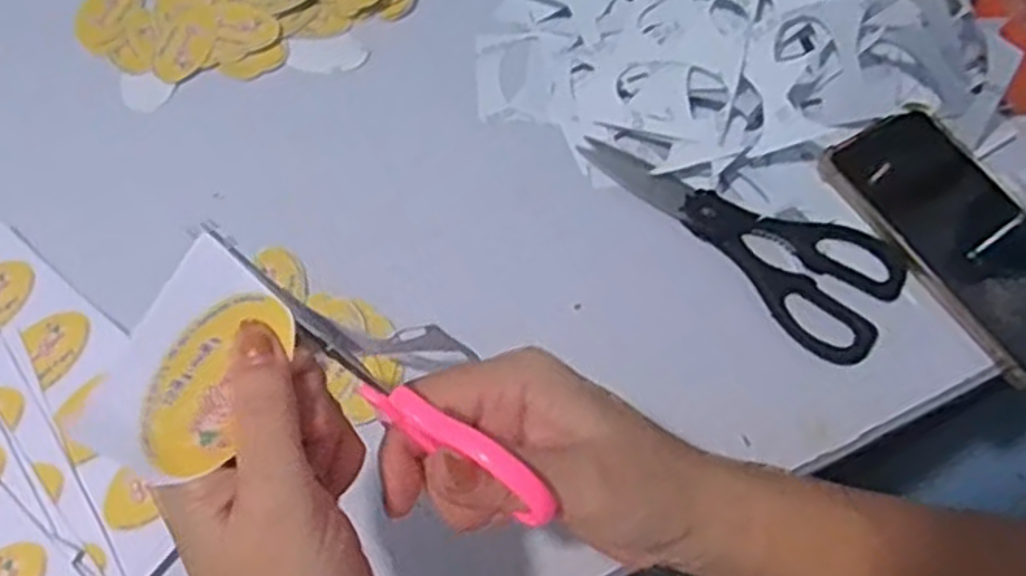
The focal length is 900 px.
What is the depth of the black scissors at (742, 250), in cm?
51.9
